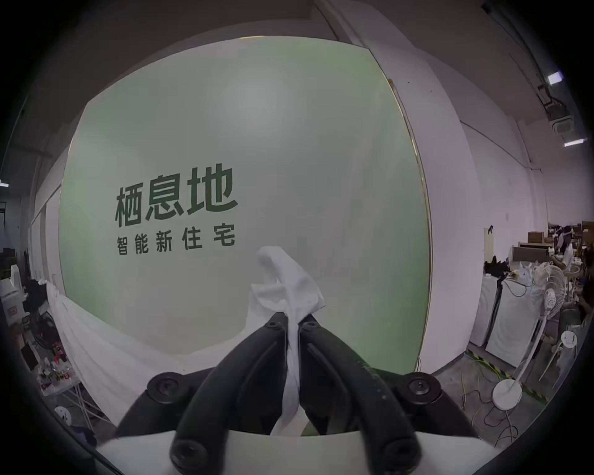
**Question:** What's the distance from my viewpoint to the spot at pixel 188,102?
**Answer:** 275 mm

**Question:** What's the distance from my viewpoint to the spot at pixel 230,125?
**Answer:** 291 mm

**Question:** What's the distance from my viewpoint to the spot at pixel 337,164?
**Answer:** 317 mm

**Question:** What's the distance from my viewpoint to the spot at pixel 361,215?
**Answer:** 322 mm

